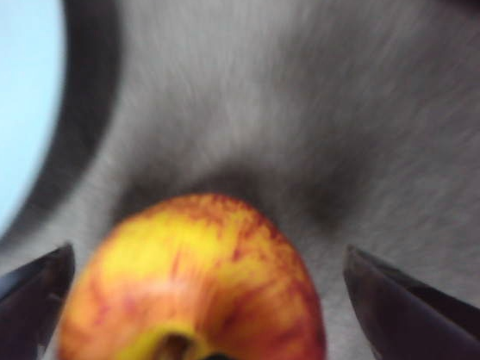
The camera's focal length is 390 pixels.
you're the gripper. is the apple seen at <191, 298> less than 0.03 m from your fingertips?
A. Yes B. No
B
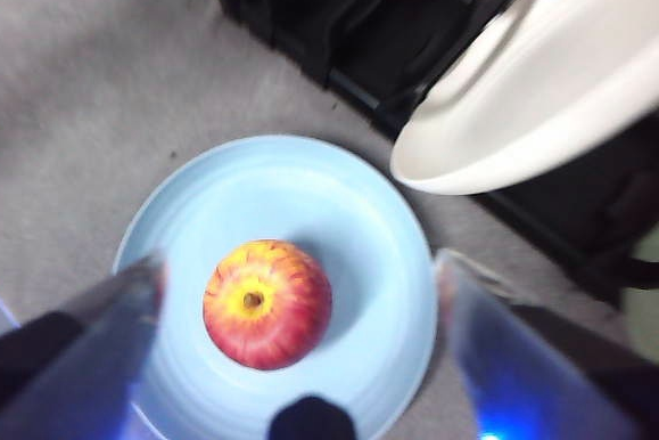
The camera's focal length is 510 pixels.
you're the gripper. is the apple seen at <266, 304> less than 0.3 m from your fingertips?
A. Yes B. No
A
